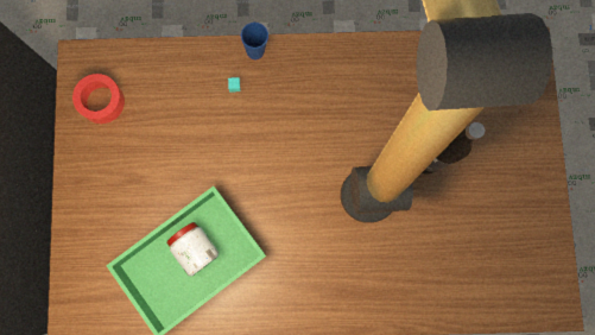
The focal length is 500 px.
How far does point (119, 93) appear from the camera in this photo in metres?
1.198

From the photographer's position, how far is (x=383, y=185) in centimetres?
96.7

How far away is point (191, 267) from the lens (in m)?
1.103

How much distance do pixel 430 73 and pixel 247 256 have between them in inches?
29.11

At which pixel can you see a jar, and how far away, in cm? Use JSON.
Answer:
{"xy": [192, 248], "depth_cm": 110.5}

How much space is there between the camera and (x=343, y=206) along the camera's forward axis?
1213mm

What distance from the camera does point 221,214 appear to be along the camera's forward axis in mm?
1209

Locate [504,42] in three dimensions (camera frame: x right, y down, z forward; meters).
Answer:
(0.214, -0.130, 0.543)

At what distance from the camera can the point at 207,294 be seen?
117.6 centimetres

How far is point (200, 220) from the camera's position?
1.203m

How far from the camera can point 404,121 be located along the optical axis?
2.493 feet

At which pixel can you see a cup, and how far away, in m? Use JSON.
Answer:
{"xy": [254, 39], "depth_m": 1.268}

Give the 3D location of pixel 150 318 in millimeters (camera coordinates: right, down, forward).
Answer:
(-332, 341, 1103)

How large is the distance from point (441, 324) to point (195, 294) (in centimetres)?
58.3

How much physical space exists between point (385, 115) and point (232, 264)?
1.728ft
